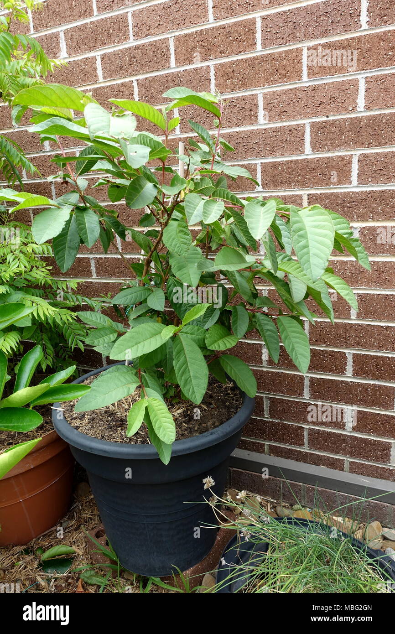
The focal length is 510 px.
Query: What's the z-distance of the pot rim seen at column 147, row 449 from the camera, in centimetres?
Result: Around 98.5 centimetres.
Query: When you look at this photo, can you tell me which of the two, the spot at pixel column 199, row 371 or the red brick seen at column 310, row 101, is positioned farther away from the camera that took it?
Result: The red brick seen at column 310, row 101.
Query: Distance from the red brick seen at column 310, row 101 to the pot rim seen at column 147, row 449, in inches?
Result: Around 33.4 inches.
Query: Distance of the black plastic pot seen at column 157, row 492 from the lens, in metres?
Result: Around 1.067 metres.
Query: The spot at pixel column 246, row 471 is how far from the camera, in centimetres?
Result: Around 145.3 centimetres.
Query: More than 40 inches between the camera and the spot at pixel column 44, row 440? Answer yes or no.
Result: Yes.
